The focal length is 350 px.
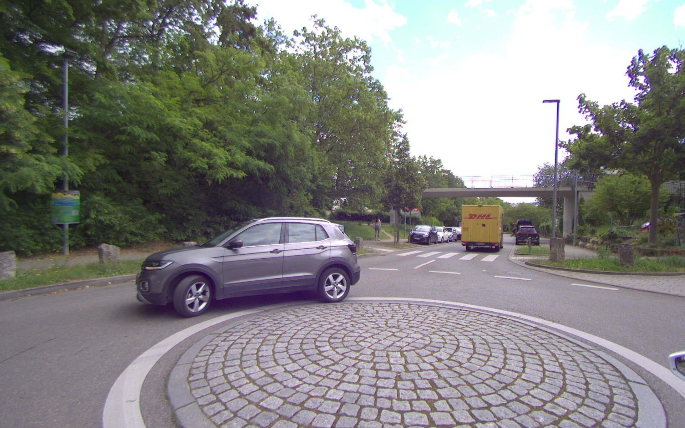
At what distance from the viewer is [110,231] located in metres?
12.4

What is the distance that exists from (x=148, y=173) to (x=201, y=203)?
10.3ft

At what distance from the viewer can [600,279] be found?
9588 mm

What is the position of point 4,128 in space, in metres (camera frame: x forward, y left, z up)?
(7.50, 7.28, 1.80)

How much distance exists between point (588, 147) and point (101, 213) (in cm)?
1898

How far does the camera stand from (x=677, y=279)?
360 inches

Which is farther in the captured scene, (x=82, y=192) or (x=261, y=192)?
(x=261, y=192)

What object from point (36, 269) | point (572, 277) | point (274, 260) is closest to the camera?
point (274, 260)

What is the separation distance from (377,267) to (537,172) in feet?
132

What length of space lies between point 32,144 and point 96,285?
5069mm

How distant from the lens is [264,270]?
6.29 metres

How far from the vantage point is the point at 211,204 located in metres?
17.1

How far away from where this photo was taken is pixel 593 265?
11.3 meters

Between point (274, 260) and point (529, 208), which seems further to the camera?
point (529, 208)

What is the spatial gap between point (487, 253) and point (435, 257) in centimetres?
404

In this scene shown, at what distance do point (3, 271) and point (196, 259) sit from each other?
474 centimetres

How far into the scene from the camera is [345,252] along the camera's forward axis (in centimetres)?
689

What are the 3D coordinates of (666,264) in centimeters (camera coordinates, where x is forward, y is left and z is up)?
(1044, -956, -137)

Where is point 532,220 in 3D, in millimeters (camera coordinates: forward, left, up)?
(73850, -39374, -726)

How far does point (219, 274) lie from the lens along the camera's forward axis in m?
6.14

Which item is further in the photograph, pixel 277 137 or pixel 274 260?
pixel 277 137

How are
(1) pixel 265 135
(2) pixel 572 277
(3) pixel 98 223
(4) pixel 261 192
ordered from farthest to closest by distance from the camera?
1. (4) pixel 261 192
2. (1) pixel 265 135
3. (3) pixel 98 223
4. (2) pixel 572 277

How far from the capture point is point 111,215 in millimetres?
11905
